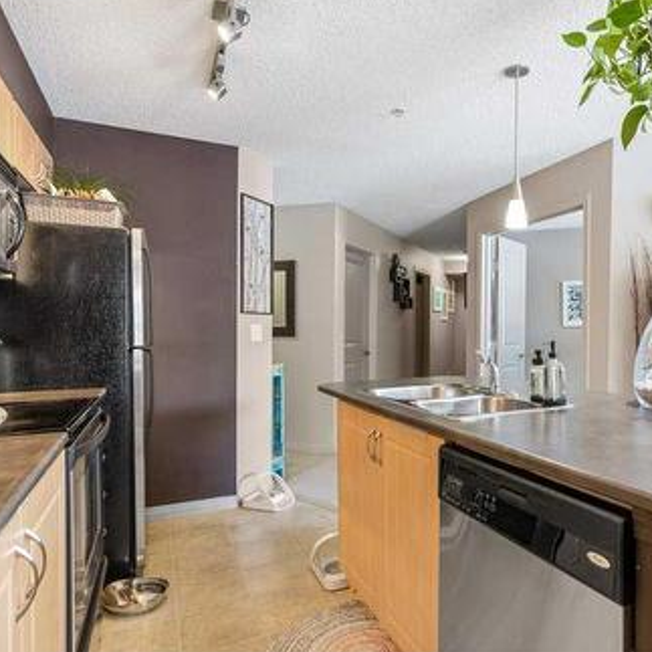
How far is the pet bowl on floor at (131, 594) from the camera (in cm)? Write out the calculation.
Edge pixels: (100, 599), (167, 592)
True span: about 28.3 cm
Span in pixels = sqrt((167 - 100)^2 + (599 - 592)^2) = 67 px
Focal length: about 540 px
Distance from the camera = focal length * true span / span in pixels = 540 * 28.3 / 67 = 228.1 cm
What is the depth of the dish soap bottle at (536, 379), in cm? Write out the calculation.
Edge pixels: (537, 348), (536, 402)
True span: about 19.7 cm
Span in pixels = sqrt((537 - 536)^2 + (402 - 348)^2) = 54 px
Distance from the camera = focal length * true span / span in pixels = 540 * 19.7 / 54 = 197.0 cm
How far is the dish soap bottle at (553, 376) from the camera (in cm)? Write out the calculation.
Edge pixels: (554, 340), (555, 405)
True span: about 22.8 cm
Span in pixels = sqrt((555 - 554)^2 + (405 - 340)^2) = 65 px
Distance from the camera = focal length * true span / span in pixels = 540 * 22.8 / 65 = 189.4 cm
